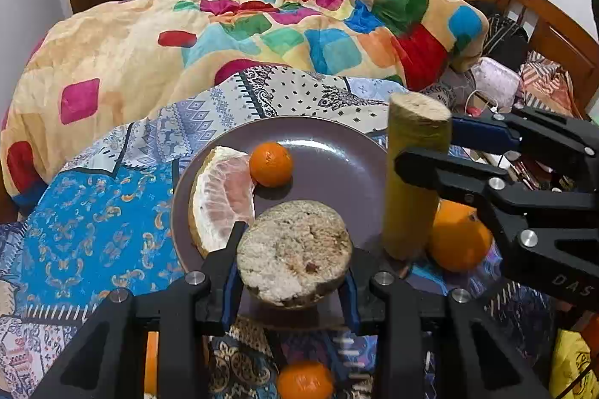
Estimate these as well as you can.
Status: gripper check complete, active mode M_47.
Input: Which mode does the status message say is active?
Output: M_47
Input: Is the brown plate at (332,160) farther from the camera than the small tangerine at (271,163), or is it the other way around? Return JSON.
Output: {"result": "brown plate"}
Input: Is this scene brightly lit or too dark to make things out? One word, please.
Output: Bright
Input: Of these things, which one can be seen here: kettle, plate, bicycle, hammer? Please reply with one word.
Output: Plate
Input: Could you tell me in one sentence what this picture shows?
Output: A black gripper holds a pale, rough-topped round object over a plate with fruit, set on colourful patterned fabrics.
